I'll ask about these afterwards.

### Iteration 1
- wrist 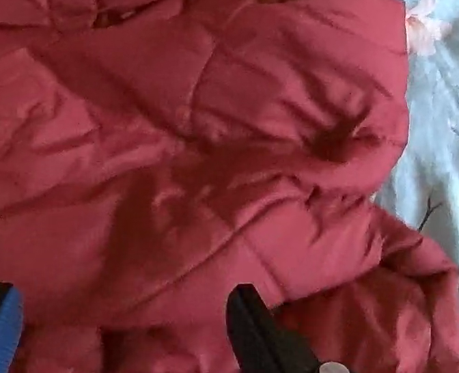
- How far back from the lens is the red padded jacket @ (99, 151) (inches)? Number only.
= 7.4
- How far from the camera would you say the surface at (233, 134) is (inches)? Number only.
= 7.7

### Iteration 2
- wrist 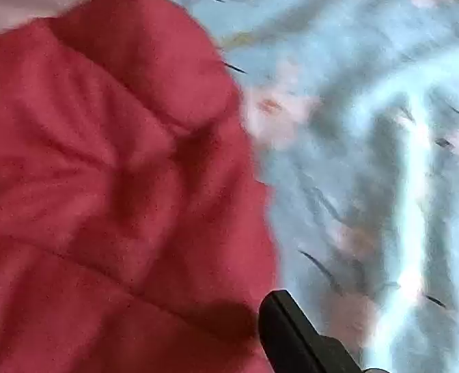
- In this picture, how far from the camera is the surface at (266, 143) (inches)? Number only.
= 9.8
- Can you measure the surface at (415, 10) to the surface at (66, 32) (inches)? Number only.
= 9.4
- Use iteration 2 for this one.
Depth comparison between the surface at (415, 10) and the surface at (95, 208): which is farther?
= surface at (415, 10)
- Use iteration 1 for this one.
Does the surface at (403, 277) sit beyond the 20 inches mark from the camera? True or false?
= False.
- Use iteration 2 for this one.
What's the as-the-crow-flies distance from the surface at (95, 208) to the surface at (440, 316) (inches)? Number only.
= 6.4
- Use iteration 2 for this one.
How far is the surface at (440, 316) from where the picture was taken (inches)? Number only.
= 6.8
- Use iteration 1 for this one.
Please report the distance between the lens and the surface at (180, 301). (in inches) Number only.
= 5.9
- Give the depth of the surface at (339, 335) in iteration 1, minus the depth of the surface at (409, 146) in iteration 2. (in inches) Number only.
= -2.9
